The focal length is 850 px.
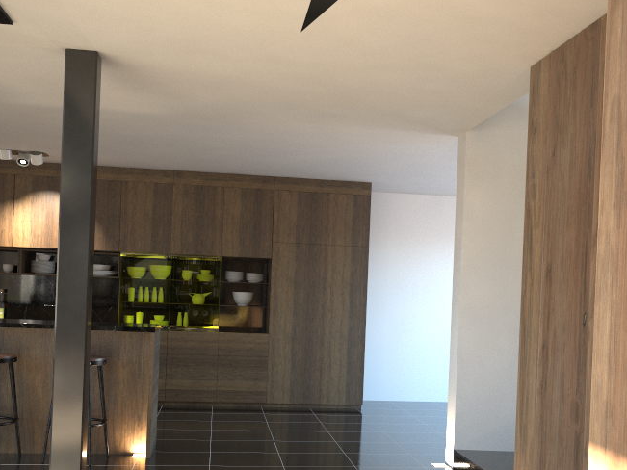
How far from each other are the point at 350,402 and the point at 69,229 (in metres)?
5.69

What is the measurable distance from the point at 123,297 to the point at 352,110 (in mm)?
4918

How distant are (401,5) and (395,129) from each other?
115 inches

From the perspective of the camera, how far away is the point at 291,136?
7427 mm

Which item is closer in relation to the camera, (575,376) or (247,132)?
(575,376)

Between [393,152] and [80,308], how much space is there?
388cm

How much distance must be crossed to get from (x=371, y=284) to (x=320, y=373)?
1.57 meters

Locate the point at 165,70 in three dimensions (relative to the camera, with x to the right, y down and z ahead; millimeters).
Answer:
(-911, -1008, 5418)

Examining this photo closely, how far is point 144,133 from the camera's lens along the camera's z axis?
764 cm

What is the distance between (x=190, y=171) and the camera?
32.6 feet

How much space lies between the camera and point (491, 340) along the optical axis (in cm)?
673

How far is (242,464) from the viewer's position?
657 centimetres

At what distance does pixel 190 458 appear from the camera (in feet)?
22.1

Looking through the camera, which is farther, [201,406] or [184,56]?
[201,406]

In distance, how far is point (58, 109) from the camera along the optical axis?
6.78 meters

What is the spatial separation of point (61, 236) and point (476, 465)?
130 inches

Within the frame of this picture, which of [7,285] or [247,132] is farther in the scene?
[7,285]

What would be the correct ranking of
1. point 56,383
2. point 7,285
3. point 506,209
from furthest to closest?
point 7,285 → point 506,209 → point 56,383

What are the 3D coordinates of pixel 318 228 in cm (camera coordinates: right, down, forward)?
(6, -7, 1005)

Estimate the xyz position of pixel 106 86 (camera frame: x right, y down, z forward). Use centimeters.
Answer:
(-139, -99, 592)

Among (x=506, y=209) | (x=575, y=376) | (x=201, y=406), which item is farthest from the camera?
(x=201, y=406)

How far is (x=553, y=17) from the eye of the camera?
4.04 metres

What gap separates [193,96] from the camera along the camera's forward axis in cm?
610
